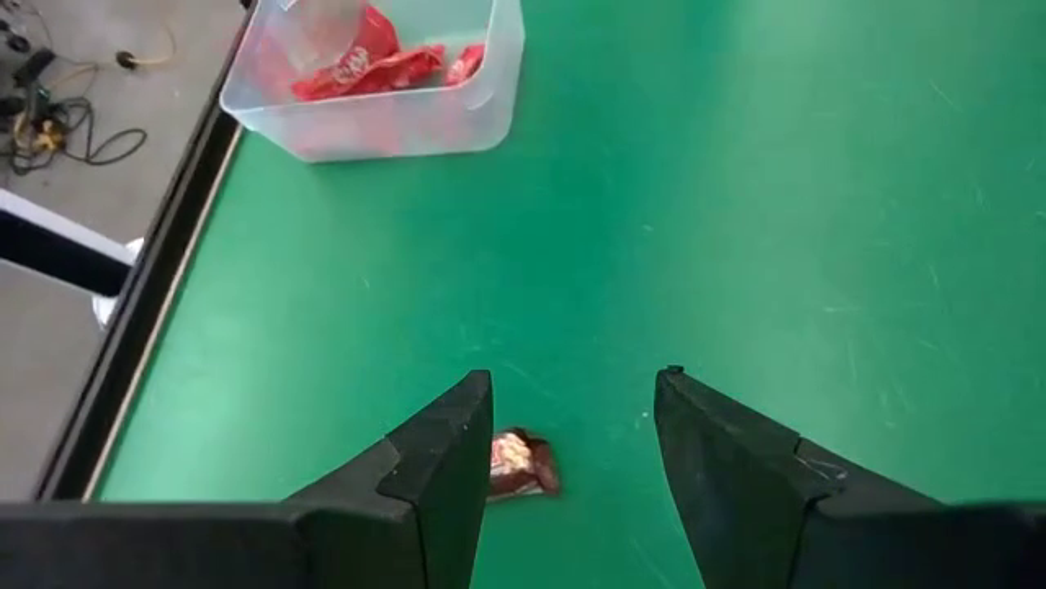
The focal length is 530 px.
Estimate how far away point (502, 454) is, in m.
0.251
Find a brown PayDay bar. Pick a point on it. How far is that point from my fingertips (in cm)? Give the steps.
Where the fingertips would meet: pixel (576, 392), depth: about 11.0 cm
Brown PayDay bar: pixel (525, 475), depth: about 25.1 cm
Forward = object depth - fingertip depth = 25.1 - 11.0 = 14.1 cm
Right of the fingertips: about -1.1 cm
Down from the fingertips: about 6.4 cm
Total distance = sqrt(forward^2 + right^2 + down^2) = sqrt(14.1^2 + (-1.1)^2 + 6.4^2) = 15.5 cm
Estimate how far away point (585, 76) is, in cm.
34.0
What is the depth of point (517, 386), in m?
0.276
